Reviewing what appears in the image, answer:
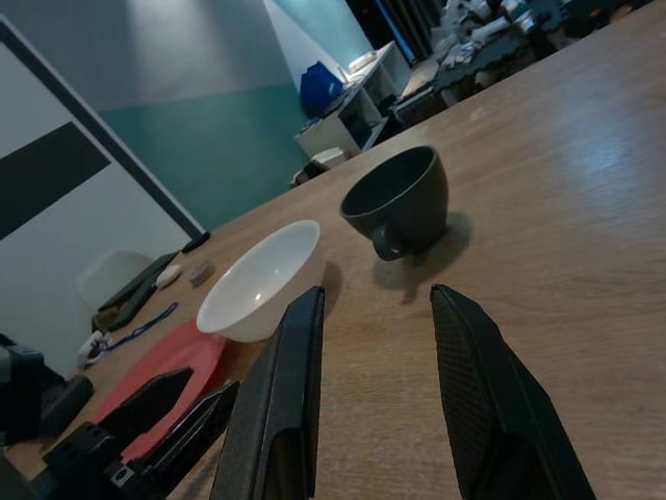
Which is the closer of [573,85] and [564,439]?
[564,439]

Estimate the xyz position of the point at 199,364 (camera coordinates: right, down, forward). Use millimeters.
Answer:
(-137, 117, 424)

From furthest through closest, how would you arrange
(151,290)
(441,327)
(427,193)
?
(151,290)
(427,193)
(441,327)

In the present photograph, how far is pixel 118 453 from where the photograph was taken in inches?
9.62

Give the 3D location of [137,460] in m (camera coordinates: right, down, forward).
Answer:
(-0.115, 0.124, 0.245)

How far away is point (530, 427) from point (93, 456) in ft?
0.823

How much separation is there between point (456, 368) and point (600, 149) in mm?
290

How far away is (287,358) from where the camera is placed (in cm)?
7.4

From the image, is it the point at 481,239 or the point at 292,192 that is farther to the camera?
the point at 292,192

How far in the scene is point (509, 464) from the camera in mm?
67

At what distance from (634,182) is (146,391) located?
34.4 cm

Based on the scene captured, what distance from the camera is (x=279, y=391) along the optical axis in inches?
2.69

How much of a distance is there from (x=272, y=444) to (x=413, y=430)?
17.6 centimetres

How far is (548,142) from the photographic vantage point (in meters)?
0.353

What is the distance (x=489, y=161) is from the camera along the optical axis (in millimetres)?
389

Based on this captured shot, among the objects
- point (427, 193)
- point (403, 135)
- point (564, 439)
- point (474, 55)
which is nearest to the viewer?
point (564, 439)

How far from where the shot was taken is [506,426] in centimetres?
6.4

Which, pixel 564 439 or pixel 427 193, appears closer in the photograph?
pixel 564 439

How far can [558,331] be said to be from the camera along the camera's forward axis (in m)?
0.207

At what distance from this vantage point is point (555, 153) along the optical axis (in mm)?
334

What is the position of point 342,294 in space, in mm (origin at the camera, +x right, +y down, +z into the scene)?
(7, 40, 363)

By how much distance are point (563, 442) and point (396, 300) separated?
248mm

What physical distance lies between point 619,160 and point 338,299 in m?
0.227
